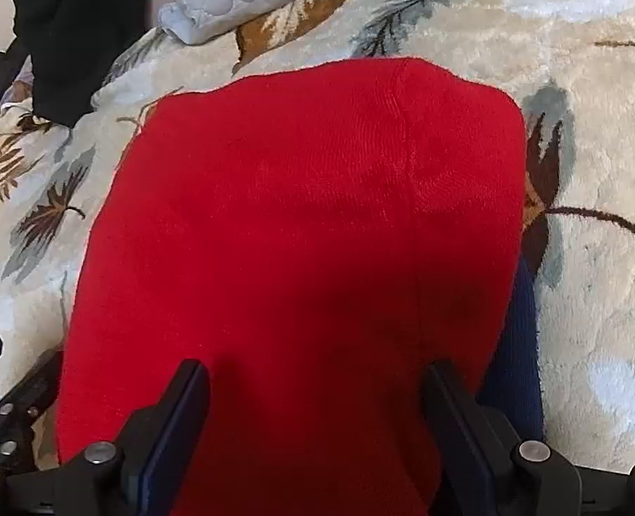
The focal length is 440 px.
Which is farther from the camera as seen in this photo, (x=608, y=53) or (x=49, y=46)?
(x=49, y=46)

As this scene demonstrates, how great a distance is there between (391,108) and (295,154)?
39 millimetres

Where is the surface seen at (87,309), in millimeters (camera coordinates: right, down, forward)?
(-96, 22, 164)

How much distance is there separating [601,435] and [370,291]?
0.309 ft

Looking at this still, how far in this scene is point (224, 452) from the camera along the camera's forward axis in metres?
0.125

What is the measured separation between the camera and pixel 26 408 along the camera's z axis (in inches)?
5.96

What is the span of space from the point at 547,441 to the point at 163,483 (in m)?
0.119

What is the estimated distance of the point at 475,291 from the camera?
12.7 cm

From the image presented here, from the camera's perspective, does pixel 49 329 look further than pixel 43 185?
No

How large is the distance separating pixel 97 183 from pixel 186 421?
31.9 centimetres

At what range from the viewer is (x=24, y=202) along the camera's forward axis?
42.8 centimetres

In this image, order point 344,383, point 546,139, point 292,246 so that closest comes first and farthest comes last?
point 344,383
point 292,246
point 546,139

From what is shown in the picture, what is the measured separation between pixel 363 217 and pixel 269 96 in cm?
7.7

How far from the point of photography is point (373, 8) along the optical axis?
263mm

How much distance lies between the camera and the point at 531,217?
16.0cm

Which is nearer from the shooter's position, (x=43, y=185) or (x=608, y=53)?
(x=608, y=53)

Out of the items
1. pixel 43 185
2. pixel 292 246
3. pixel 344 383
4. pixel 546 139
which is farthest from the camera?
pixel 43 185

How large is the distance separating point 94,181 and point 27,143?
0.281 m

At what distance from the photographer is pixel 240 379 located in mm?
136

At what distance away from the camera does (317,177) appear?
149mm

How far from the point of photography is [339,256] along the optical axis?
0.460 feet

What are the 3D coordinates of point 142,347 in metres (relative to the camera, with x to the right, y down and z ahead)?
(-0.065, 0.033, 0.149)

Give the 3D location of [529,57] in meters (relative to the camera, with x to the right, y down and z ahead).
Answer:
(0.109, -0.102, 0.186)
